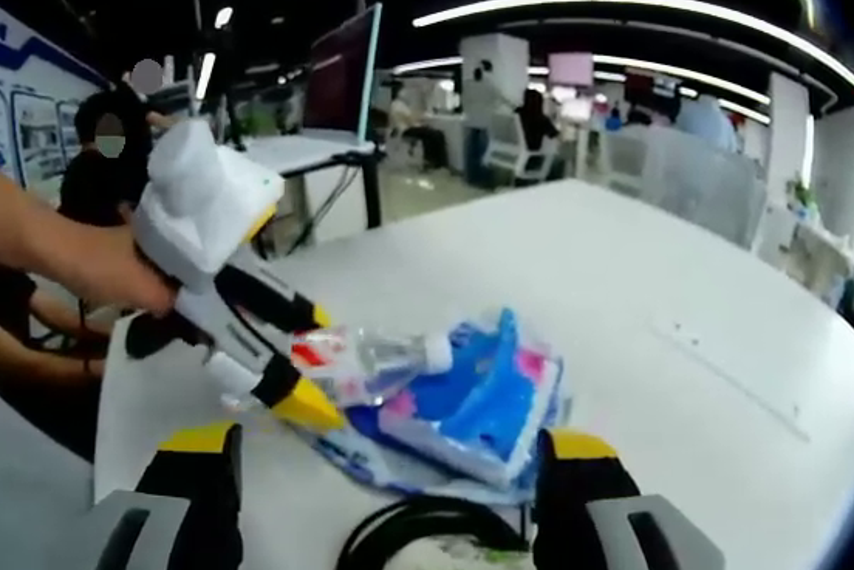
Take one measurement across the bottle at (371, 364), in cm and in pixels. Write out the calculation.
Actual span ≈ 5.2 cm
Endpoints: (371, 330), (371, 405)
Span in pixels = 405 - 330 = 75 px
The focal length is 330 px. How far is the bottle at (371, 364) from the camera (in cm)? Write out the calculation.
Depth = focal length · actual span / span in pixels = 330 · 5.2 / 75 = 22.9 cm
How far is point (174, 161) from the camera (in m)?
0.120
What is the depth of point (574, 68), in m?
2.292
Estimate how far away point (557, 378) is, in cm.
22.0
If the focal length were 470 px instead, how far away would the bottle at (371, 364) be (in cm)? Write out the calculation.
Depth = focal length · actual span / span in pixels = 470 · 5.2 / 75 = 32.6 cm
